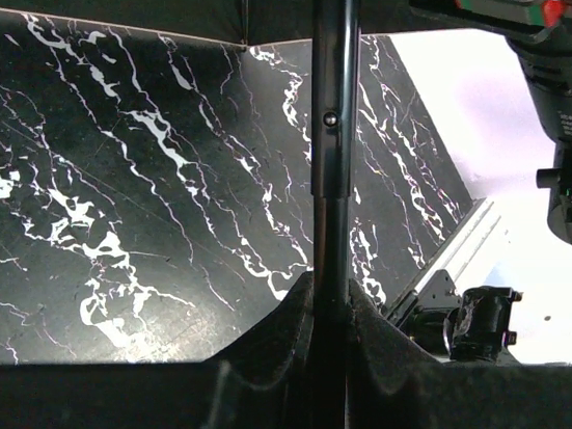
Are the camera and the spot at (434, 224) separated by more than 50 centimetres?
yes
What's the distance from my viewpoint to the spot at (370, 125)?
58.8 centimetres
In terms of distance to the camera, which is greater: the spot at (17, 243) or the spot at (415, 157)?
the spot at (415, 157)
